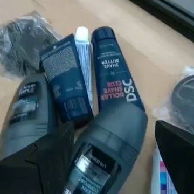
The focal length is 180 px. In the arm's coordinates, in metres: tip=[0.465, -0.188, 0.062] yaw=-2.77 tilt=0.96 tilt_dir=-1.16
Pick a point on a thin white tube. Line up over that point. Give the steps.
Thin white tube: at (83, 51)
Spot straight below the gripper: (113, 137)
Gap right in the image: about -0.029 m
Gap up in the image: about 0.106 m
Image right, in the arm's axes = (cos(yaw), sin(yaw)) = (cos(-2.77), sin(-2.77)) = (-0.932, -0.363)
Image up, in the arm's axes = (-sin(yaw), cos(yaw)) = (0.363, -0.932)
Move = gap right * image right + gap up * image up = -0.029 * (-0.932, -0.363) + 0.106 * (0.363, -0.932) = (0.066, -0.088) m
Goal = tip + move = (0.465, -0.188) + (0.066, -0.088) = (0.531, -0.276) m
Length of the move = sqrt(0.066^2 + (-0.088)^2) = 0.110 m
Lined up before moving (within 0.02 m)? 0.110 >= 0.02, so no
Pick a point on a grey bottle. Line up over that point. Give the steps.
Grey bottle: at (107, 145)
Spot straight below the gripper: (113, 137)
Gap right in the image: about -0.004 m
Gap up in the image: about -0.006 m
Image right, in the arm's axes = (cos(yaw), sin(yaw)) = (cos(-2.77), sin(-2.77)) = (-0.932, -0.363)
Image up, in the arm's axes = (-sin(yaw), cos(yaw)) = (0.363, -0.932)
Move = gap right * image right + gap up * image up = -0.004 * (-0.932, -0.363) + (-0.006) * (0.363, -0.932) = (0.002, 0.007) m
Goal = tip + move = (0.465, -0.188) + (0.002, 0.007) = (0.467, -0.181) m
Length of the move = sqrt(0.002^2 + 0.007^2) = 0.007 m
Lined up before moving (within 0.02 m)? 0.007 < 0.02, so yes
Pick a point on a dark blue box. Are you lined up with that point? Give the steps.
Dark blue box: at (65, 78)
Spot straight below the gripper: (113, 137)
Gap right in the image: about -0.042 m
Gap up in the image: about 0.060 m
Image right, in the arm's axes = (cos(yaw), sin(yaw)) = (cos(-2.77), sin(-2.77)) = (-0.932, -0.363)
Image up, in the arm's axes = (-sin(yaw), cos(yaw)) = (0.363, -0.932)
Move = gap right * image right + gap up * image up = -0.042 * (-0.932, -0.363) + 0.060 * (0.363, -0.932) = (0.061, -0.041) m
Goal = tip + move = (0.465, -0.188) + (0.061, -0.041) = (0.526, -0.229) m
Length of the move = sqrt(0.061^2 + (-0.041)^2) = 0.073 m
Lined up (within 0.02 m)? 0.073 >= 0.02, so no
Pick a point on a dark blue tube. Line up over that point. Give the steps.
Dark blue tube: at (110, 67)
Spot straight below the gripper: (113, 137)
Gap right in the image: about 0.000 m
Gap up in the image: about 0.084 m
Image right, in the arm's axes = (cos(yaw), sin(yaw)) = (cos(-2.77), sin(-2.77)) = (-0.932, -0.363)
Image up, in the arm's axes = (-sin(yaw), cos(yaw)) = (0.363, -0.932)
Move = gap right * image right + gap up * image up = 0.000 * (-0.932, -0.363) + 0.084 * (0.363, -0.932) = (0.030, -0.078) m
Goal = tip + move = (0.465, -0.188) + (0.030, -0.078) = (0.495, -0.266) m
Length of the move = sqrt(0.030^2 + (-0.078)^2) = 0.084 m
Lined up before moving (within 0.02 m)? 0.084 >= 0.02, so no
